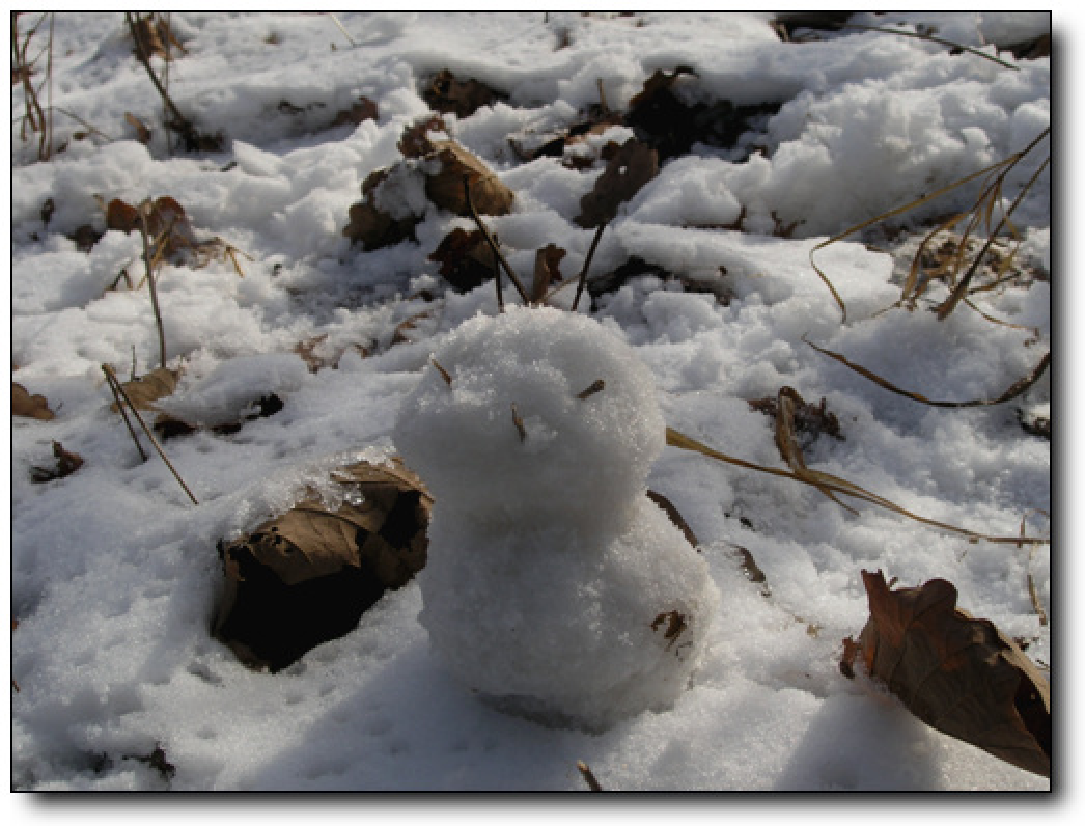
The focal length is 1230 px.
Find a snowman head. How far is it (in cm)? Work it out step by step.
Pixel: (534, 420)
Opposite edges: (397, 422), (662, 418)
Size in pixels = √((662 − 397)² + (422 − 418)²) = 265 px
Actual size ≈ 8.6 cm
Depth = focal length × actual size ÷ size in pixels = 1230 × 8.6 ÷ 265 = 39.9 cm
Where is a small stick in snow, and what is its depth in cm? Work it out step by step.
Pixel: (146, 428)
Opposite edges: (102, 366), (196, 503)
Size in pixels = √((196 − 102)² + (503 − 366)²) = 166 px
Actual size ≈ 7.7 cm
Depth = focal length × actual size ÷ size in pixels = 1230 × 7.7 ÷ 166 = 57.1 cm
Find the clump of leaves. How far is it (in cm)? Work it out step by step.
Pixel: (322, 565)
Opposite edges: (225, 642), (422, 484)
Size in pixels = √((422 − 225)² + (642 − 484)²) = 253 px
Actual size ≈ 9.8 cm
Depth = focal length × actual size ÷ size in pixels = 1230 × 9.8 ÷ 253 = 47.6 cm
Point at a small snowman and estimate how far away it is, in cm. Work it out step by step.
Pixel: (552, 524)
Opposite edges: (498, 316), (602, 727)
Size in pixels = √((602 − 498)² + (727 − 316)²) = 424 px
Actual size ≈ 13.9 cm
Depth = focal length × actual size ÷ size in pixels = 1230 × 13.9 ÷ 424 = 40.3 cm
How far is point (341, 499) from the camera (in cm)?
49.3
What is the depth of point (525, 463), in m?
0.389
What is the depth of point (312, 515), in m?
0.482
